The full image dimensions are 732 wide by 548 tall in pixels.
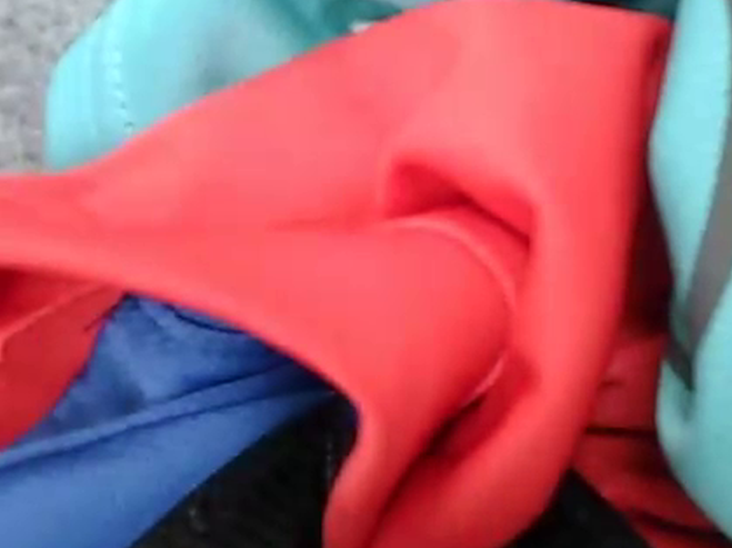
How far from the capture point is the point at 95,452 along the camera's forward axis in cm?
11.0

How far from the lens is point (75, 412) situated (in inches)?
4.71

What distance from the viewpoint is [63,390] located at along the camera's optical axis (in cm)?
12.1

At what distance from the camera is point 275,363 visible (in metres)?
0.119

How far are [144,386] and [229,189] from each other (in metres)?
0.035

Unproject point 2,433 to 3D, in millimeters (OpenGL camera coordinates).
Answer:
(-52, -23, -119)

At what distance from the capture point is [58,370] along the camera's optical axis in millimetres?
120

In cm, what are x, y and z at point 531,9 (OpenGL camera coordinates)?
(1.9, 3.1, -9.2)

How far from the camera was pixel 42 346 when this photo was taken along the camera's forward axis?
0.118m

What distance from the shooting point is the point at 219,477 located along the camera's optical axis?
104mm

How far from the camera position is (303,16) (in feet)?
0.357

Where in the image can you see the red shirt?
[400,203]
